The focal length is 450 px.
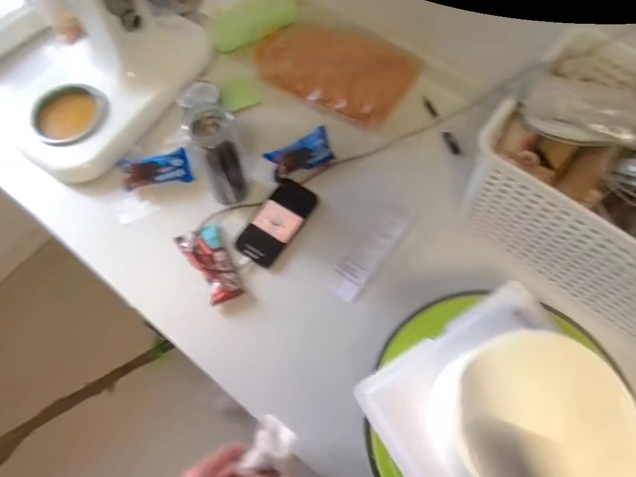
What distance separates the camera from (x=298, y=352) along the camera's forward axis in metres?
0.684

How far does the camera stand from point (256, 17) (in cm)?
87.0

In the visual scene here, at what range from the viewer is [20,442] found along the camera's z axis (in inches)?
53.77

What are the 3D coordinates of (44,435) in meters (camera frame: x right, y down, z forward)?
(-0.844, 0.608, 1.386)

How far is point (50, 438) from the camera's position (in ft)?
4.563

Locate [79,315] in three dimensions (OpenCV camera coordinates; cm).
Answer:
(-77.4, 25.0, 146.0)

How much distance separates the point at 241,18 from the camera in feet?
2.829

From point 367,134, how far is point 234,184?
243mm

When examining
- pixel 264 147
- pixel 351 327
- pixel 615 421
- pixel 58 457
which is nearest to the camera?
pixel 615 421

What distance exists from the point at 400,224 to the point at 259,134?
28.3 centimetres

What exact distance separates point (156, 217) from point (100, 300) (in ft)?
2.951

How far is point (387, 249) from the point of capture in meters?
0.698

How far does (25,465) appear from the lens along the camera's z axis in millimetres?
1362

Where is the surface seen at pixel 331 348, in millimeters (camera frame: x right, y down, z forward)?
(20, 168, 684)

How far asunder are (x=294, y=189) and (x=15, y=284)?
1.079 metres

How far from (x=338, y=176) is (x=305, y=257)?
153 mm

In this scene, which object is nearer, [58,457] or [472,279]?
[472,279]

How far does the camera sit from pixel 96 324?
4.943ft

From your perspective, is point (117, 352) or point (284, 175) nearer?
point (284, 175)

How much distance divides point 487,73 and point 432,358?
1.663 ft

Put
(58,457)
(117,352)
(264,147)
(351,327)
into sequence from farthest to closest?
(117,352)
(58,457)
(264,147)
(351,327)

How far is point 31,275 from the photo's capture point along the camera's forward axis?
4.492 feet
